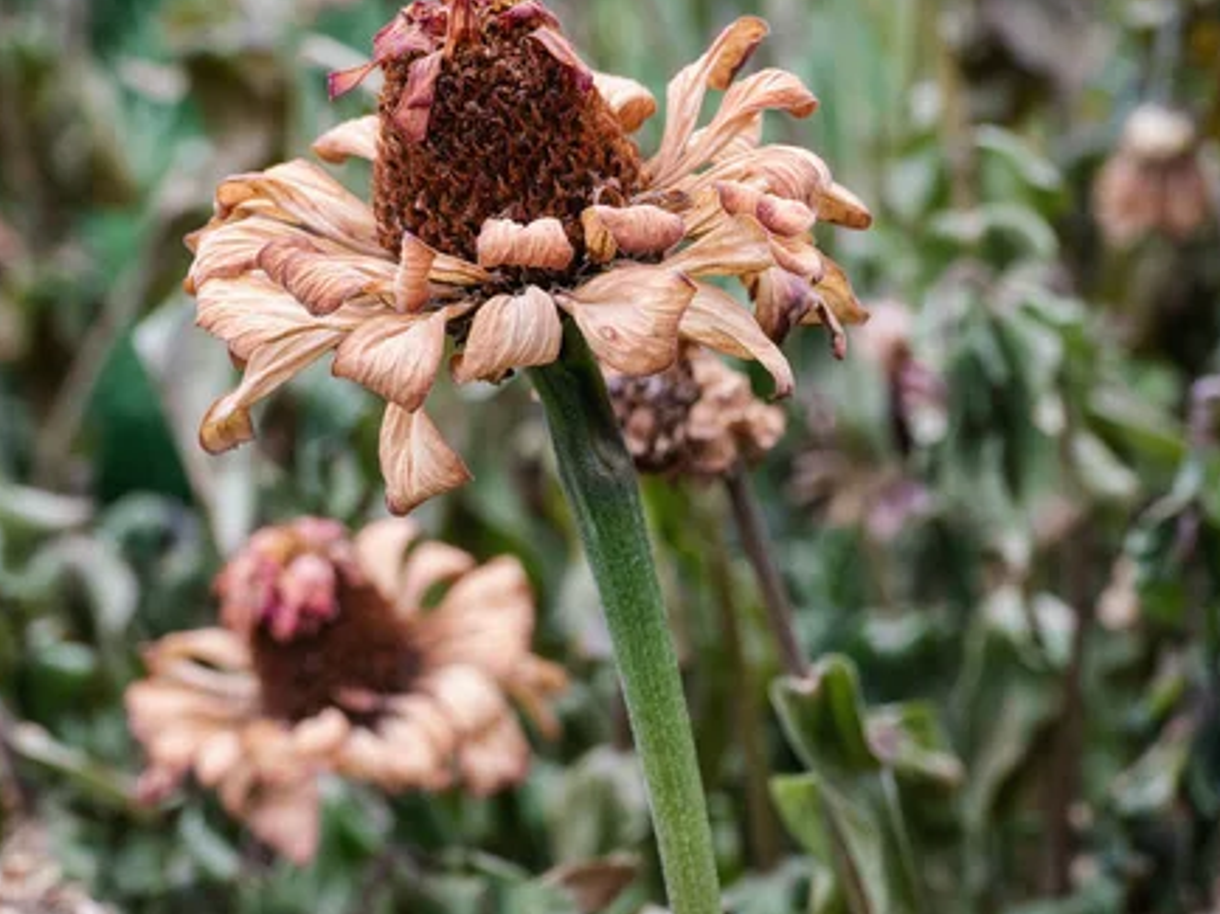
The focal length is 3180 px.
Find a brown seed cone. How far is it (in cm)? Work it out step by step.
Location: (493, 127)
Endpoints: (380, 237), (572, 57)
Apparent span = sqrt((572 - 380)^2 + (237 - 57)^2) = 263 px
Real span ≈ 2.4 cm
Depth = focal length * real span / apparent span = 3180 * 2.4 / 263 = 29.0 cm
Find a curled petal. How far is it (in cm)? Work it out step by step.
Location: (262, 383)
Endpoints: (200, 442), (327, 324)
Apparent span = sqrt((327 - 200)^2 + (442 - 324)^2) = 173 px
Real span ≈ 1.6 cm
Depth = focal length * real span / apparent span = 3180 * 1.6 / 173 = 29.4 cm
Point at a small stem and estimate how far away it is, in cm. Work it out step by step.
Location: (766, 569)
Endpoints: (732, 471), (799, 676)
Apparent span = sqrt((799 - 732)^2 + (676 - 471)^2) = 216 px
Real span ≈ 2.4 cm
Depth = focal length * real span / apparent span = 3180 * 2.4 / 216 = 35.3 cm
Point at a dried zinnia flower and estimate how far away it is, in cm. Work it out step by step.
Location: (515, 226)
Endpoints: (189, 288), (825, 170)
Apparent span = sqrt((825 - 189)^2 + (288 - 170)^2) = 647 px
Real span ≈ 5.9 cm
Depth = focal length * real span / apparent span = 3180 * 5.9 / 647 = 29.0 cm
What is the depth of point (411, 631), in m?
0.412
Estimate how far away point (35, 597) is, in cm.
46.6
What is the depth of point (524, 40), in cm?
29.9
